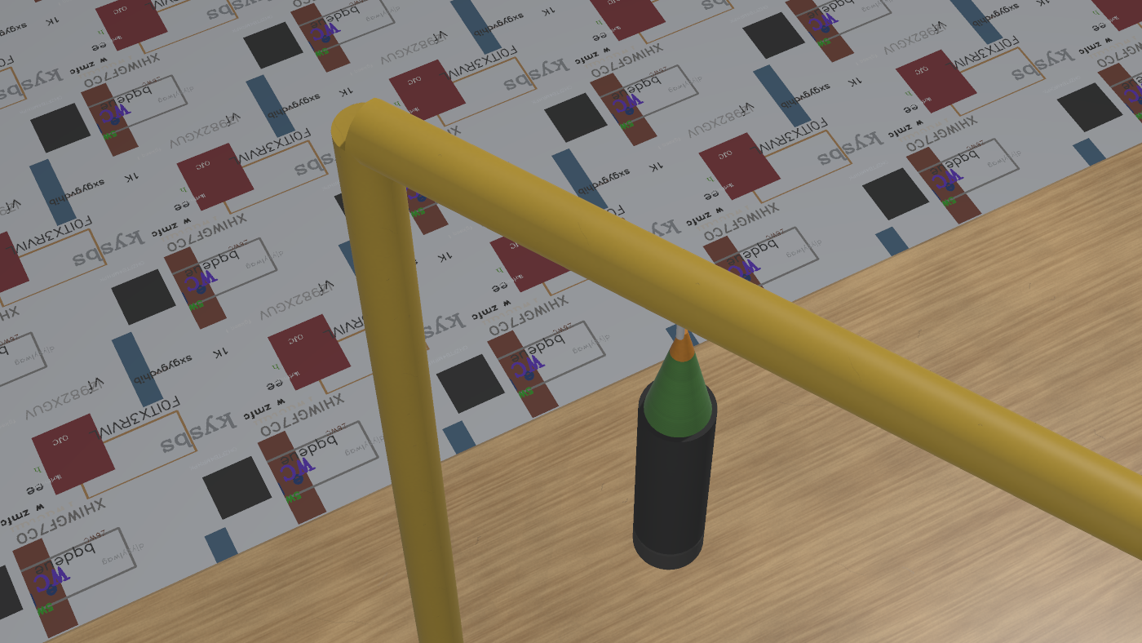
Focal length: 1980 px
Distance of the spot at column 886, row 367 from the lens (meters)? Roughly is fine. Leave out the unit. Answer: 0.34
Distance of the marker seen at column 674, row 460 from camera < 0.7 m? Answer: yes
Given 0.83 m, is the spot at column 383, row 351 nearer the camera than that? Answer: yes
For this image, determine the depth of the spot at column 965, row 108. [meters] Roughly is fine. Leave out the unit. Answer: 2.03
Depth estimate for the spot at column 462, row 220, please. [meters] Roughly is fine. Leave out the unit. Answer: 1.96
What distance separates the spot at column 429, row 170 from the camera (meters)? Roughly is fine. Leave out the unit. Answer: 0.37
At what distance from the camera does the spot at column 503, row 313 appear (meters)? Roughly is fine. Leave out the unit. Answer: 1.89
